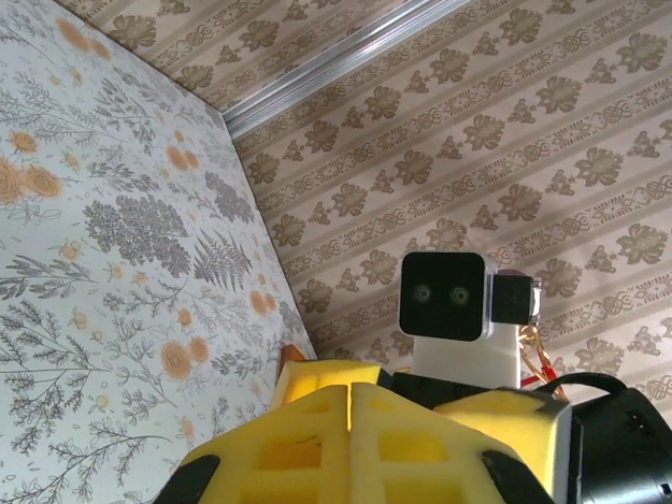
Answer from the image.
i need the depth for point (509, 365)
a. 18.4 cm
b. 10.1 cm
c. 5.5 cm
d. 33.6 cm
a
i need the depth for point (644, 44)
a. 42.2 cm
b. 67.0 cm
b
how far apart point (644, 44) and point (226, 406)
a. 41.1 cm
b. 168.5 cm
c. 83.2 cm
c
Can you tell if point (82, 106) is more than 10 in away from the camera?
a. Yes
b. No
a
